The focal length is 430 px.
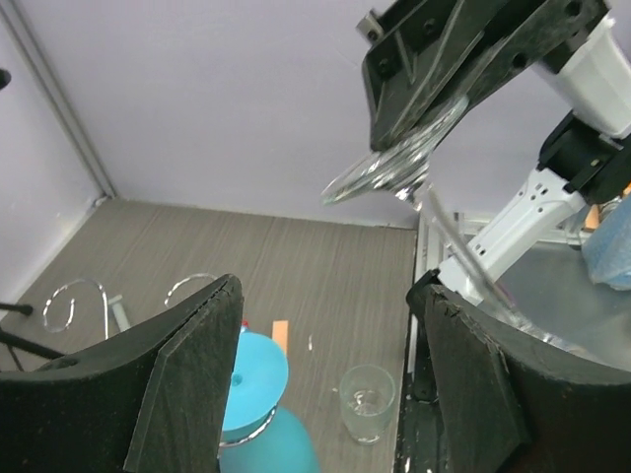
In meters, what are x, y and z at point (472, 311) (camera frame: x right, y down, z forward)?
(0.041, 0.020, 0.108)

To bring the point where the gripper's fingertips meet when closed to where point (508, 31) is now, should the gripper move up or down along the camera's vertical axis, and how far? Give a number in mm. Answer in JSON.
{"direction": "up", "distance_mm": 115}

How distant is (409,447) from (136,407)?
1.886 feet

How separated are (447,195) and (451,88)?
688mm

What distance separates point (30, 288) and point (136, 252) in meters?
0.195

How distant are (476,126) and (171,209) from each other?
653 millimetres

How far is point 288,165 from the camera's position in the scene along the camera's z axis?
34.37 inches

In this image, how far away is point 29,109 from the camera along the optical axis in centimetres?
82.3

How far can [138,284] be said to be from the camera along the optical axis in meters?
0.810

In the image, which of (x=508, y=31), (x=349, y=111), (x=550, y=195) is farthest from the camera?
(x=349, y=111)

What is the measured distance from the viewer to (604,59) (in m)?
0.356

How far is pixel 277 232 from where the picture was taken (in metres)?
0.879

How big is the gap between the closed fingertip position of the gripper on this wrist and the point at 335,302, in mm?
604

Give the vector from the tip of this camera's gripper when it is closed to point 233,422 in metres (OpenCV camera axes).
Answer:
(-0.057, 0.097, 0.119)

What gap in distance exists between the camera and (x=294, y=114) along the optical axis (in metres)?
0.789

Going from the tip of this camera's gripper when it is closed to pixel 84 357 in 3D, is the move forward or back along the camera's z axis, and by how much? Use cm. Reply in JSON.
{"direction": "back", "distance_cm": 6.8}

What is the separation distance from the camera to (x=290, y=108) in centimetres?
78.2

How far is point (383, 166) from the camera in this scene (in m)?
0.170

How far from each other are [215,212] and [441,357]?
2.815ft

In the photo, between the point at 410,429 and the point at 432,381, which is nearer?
the point at 410,429

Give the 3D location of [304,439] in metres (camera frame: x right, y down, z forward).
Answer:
(-0.009, 0.172, 0.361)

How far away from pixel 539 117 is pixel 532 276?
0.277 m

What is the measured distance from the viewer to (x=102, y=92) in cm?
84.7

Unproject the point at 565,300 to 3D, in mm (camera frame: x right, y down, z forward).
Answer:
(431, 110, 703)

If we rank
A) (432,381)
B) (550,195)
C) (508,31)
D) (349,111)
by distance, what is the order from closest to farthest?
(508,31)
(550,195)
(432,381)
(349,111)

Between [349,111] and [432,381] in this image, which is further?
[349,111]

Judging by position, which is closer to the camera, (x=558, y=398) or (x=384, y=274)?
(x=558, y=398)
